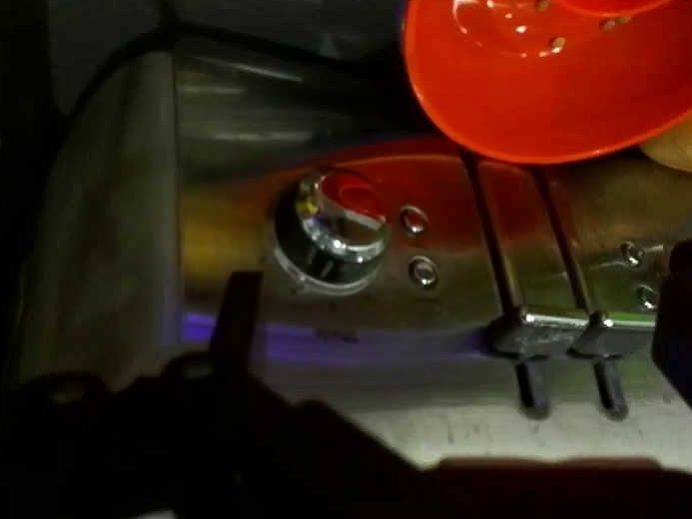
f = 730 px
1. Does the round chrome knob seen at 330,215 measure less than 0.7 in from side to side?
No
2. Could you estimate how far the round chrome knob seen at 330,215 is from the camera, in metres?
0.209 m
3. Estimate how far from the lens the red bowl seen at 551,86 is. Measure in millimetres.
284 mm
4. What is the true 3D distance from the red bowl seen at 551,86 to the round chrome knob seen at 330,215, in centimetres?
12.4 cm
